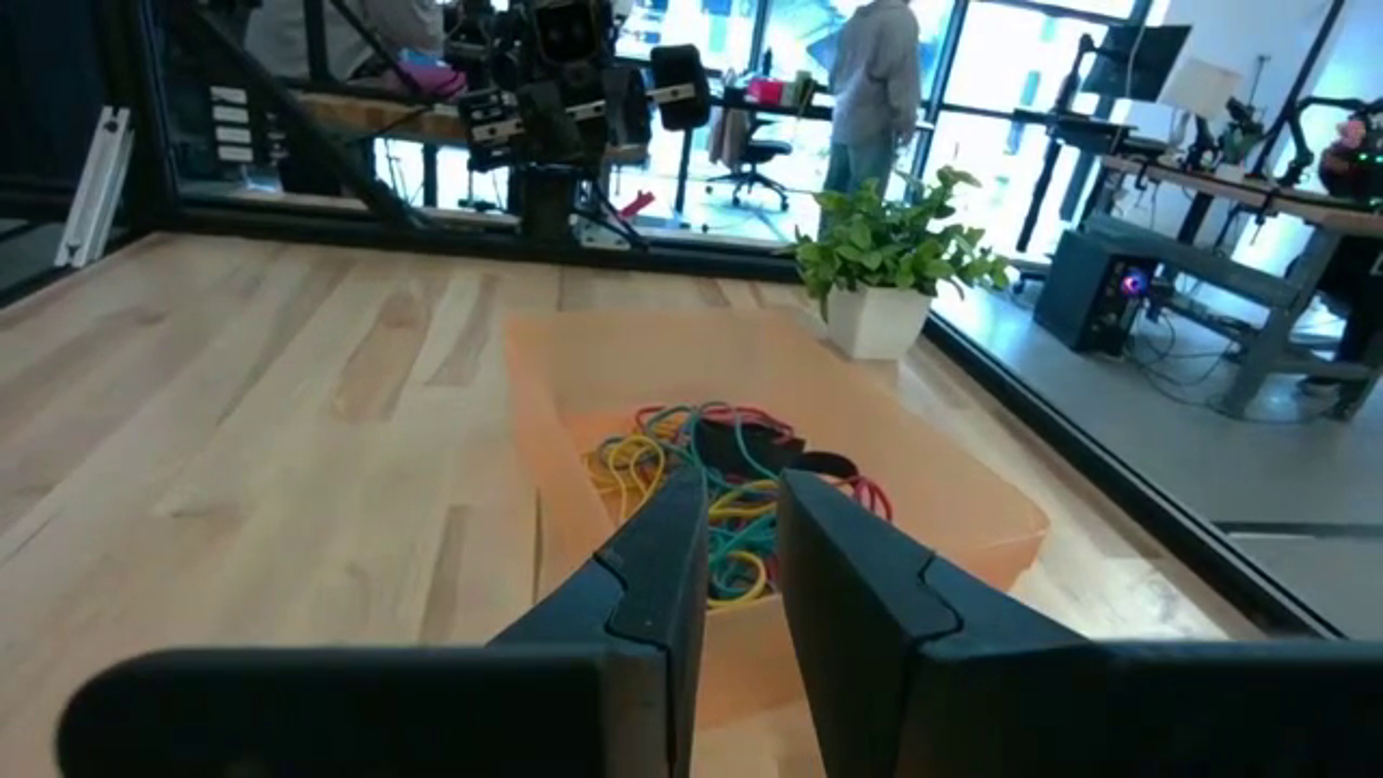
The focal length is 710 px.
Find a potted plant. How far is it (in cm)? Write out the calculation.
Position in the image: (887, 251)
Endpoints: (809, 292), (983, 231)
Apparent size = sqrt((983 - 809)^2 + (292 - 231)^2) = 184 px
Physical size: about 14.1 cm
Depth = focal length * physical size / apparent size = 710 * 14.1 / 184 = 54.4 cm
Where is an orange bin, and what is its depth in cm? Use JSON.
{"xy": [601, 364], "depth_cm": 44.8}
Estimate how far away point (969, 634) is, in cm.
6.1
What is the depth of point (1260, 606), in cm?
35.6
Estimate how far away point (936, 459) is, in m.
0.358
